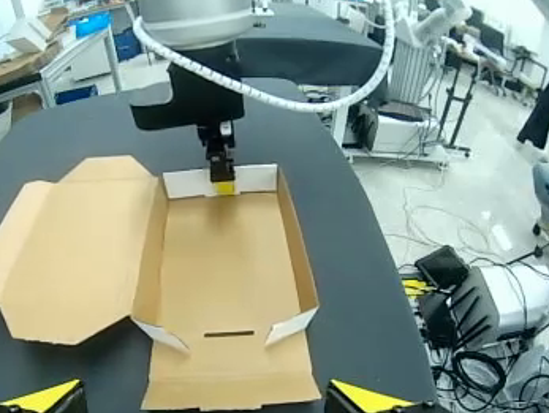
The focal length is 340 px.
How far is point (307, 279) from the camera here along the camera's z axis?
0.30 metres

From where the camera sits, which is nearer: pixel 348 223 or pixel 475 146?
pixel 348 223

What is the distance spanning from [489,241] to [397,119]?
0.79 metres

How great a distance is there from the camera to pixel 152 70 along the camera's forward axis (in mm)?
3047

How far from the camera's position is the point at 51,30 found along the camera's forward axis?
1.16 meters

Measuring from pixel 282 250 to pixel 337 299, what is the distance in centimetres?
8.1

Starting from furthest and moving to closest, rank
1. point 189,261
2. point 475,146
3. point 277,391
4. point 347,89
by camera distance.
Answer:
point 475,146, point 347,89, point 189,261, point 277,391

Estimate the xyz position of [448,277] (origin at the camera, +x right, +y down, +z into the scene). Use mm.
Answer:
(719, 245, 1206)

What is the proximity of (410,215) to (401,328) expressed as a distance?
55.16 inches

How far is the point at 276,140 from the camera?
1.753ft

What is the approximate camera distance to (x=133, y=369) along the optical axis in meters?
0.25

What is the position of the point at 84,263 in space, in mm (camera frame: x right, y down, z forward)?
(-177, 49, 274)

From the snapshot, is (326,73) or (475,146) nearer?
(326,73)

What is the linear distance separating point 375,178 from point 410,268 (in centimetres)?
59.4

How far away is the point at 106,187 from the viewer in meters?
0.35

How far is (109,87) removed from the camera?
266.8cm

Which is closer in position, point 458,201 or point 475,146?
point 458,201

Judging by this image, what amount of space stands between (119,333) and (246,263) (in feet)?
0.48

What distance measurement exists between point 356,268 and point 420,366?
0.410 feet

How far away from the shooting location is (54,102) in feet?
3.73

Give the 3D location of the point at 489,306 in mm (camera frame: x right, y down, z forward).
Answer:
(706, 264, 872)

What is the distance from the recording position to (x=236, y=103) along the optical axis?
312 mm

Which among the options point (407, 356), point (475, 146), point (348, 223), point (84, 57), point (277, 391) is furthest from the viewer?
point (84, 57)
